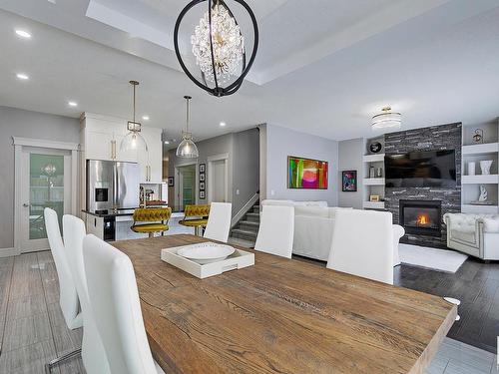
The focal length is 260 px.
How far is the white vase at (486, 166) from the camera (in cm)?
550.0
